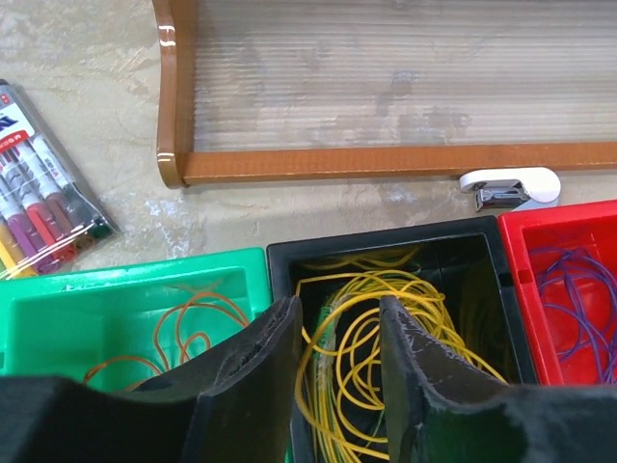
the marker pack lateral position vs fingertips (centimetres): 20 to the left
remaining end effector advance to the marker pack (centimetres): 10
